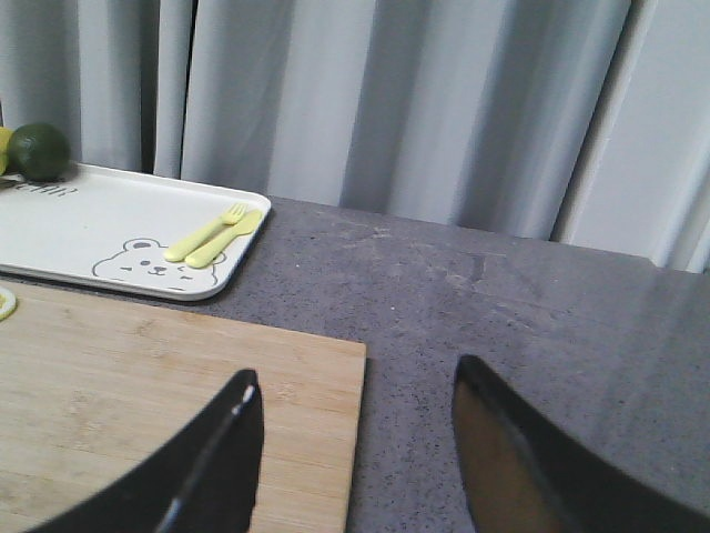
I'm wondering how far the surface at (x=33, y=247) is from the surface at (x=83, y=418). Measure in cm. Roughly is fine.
26 centimetres
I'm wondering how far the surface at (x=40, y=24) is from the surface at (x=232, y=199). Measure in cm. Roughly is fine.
34 centimetres
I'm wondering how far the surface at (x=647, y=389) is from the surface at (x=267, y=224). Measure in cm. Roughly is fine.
43 centimetres
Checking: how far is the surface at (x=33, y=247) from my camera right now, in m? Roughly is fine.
0.53 metres
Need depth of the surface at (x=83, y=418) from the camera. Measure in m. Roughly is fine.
0.34 metres
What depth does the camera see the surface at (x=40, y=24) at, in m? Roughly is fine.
0.72 metres
